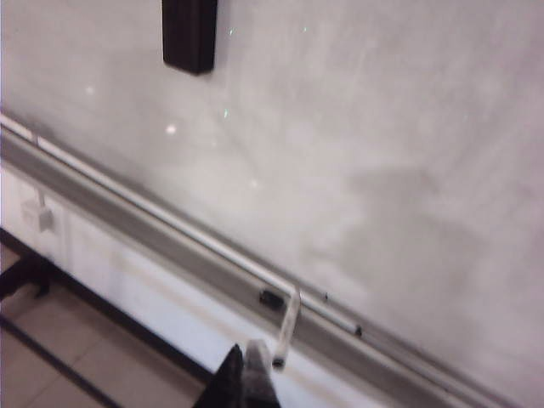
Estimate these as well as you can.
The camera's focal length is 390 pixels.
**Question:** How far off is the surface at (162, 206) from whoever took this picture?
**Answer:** Around 59.0 cm

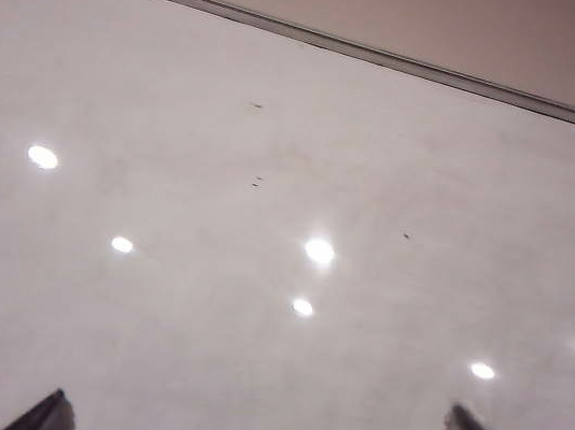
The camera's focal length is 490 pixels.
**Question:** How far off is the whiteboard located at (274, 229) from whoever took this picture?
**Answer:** Around 37.3 cm

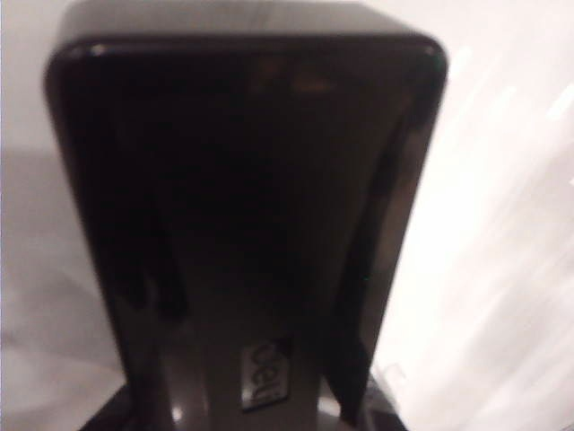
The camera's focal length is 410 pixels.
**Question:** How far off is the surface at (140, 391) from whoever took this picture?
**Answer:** Around 7.0 cm

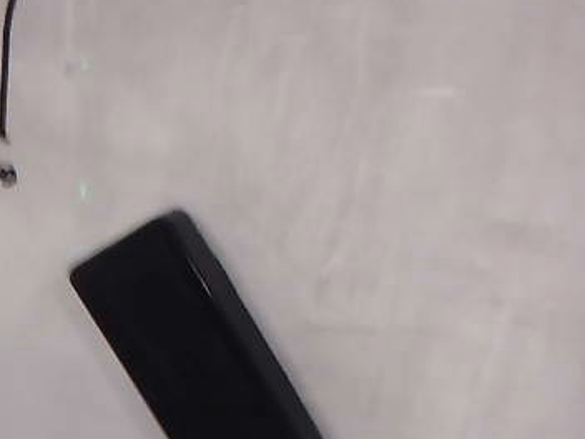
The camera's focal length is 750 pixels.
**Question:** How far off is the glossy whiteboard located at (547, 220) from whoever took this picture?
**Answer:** Around 28.1 cm

